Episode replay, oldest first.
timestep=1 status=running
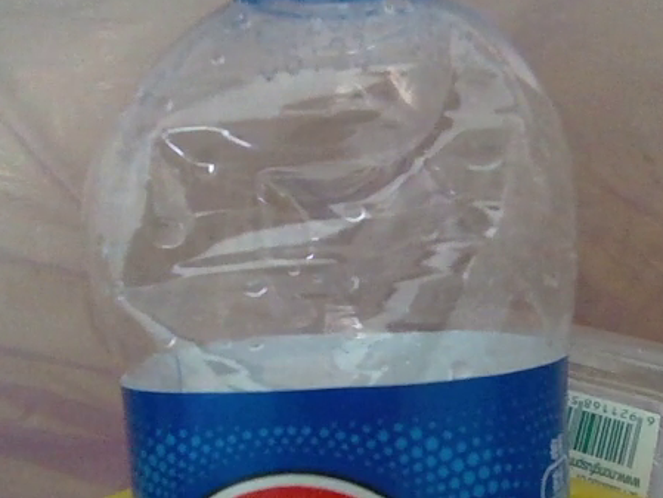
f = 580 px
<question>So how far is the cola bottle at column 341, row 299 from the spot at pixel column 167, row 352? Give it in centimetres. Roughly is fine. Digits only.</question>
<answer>2</answer>
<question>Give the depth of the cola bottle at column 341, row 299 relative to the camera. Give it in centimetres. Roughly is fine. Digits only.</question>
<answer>6</answer>
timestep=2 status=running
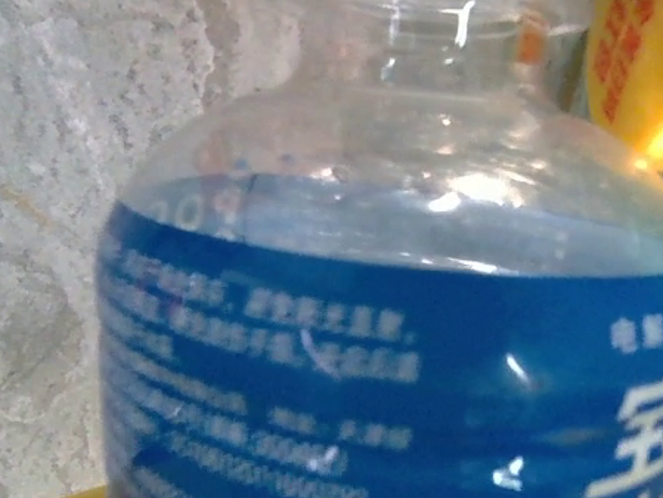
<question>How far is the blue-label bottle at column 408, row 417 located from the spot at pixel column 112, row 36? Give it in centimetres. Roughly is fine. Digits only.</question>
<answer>8</answer>
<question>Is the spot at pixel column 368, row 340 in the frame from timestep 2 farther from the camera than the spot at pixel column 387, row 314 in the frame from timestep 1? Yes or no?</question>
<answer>no</answer>
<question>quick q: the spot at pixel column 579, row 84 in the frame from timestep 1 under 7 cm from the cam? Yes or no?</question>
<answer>no</answer>
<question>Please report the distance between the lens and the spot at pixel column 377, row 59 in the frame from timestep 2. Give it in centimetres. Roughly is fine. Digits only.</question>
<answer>6</answer>
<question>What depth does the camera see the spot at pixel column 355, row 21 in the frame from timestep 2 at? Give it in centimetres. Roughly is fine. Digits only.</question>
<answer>6</answer>
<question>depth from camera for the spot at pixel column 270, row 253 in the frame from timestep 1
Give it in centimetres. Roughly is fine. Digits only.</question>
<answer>7</answer>
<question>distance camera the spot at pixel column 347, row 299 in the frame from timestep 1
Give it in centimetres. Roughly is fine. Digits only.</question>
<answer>6</answer>
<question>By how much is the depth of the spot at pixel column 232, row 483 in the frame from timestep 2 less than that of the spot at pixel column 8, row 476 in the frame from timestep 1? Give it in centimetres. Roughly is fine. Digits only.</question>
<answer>11</answer>
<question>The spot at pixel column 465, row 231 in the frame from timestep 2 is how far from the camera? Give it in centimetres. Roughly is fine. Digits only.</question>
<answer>5</answer>
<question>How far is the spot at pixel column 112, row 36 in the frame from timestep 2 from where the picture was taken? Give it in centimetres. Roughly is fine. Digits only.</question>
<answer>9</answer>
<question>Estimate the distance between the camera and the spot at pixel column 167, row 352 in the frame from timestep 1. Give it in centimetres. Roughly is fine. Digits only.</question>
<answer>6</answer>
